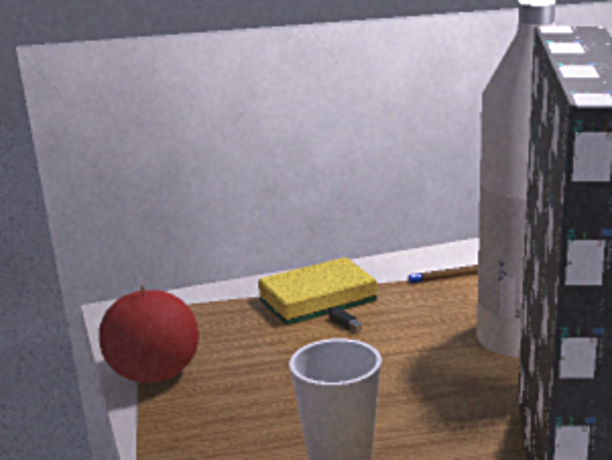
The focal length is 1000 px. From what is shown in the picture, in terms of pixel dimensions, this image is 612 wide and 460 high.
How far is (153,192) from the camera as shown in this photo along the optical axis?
1284 millimetres

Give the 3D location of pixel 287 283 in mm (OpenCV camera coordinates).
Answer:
(-17, 54, 1012)

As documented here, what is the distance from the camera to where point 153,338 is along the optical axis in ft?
2.818

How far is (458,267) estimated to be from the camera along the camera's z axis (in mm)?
1062

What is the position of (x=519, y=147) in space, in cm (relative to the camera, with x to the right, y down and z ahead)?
(17.7, -6.9, 82.4)

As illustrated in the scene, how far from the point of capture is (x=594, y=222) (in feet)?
1.798

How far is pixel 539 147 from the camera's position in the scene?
66.9 cm

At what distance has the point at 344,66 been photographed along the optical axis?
4.246ft

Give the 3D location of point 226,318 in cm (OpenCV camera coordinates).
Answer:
(-7.7, 8.7, 100.6)

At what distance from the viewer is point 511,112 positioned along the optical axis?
32.18 inches

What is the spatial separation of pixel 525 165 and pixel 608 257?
0.282m

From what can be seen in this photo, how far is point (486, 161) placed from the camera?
856 millimetres

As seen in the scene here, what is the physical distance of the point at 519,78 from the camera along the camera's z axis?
0.816m
